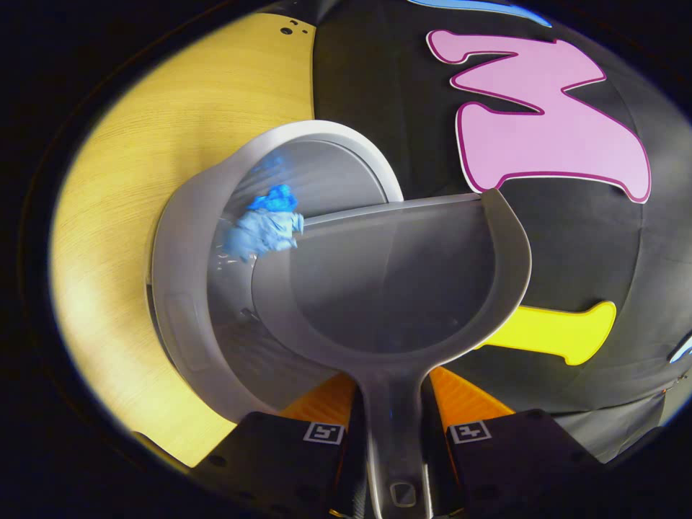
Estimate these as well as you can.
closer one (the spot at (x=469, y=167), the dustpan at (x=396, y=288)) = the dustpan at (x=396, y=288)
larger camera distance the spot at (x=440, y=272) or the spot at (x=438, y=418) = the spot at (x=440, y=272)
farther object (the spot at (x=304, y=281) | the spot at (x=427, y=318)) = the spot at (x=304, y=281)
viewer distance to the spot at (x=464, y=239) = 16.2cm
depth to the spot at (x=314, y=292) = 18.2cm
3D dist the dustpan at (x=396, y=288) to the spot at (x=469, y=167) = 29.1cm
